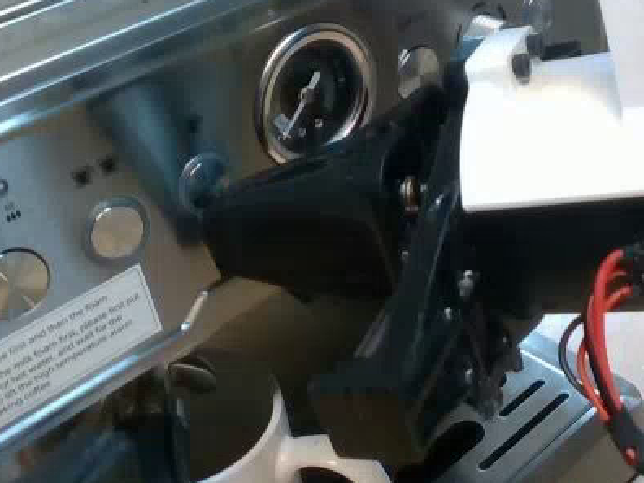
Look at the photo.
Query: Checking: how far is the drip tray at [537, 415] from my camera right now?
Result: 48 centimetres.
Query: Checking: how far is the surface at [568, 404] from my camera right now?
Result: 48 centimetres.
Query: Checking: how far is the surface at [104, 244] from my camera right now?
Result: 27 centimetres.
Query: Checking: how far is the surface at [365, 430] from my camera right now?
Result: 19 centimetres.
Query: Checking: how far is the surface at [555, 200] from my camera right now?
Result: 20 centimetres.
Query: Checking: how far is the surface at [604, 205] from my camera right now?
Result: 20 centimetres.
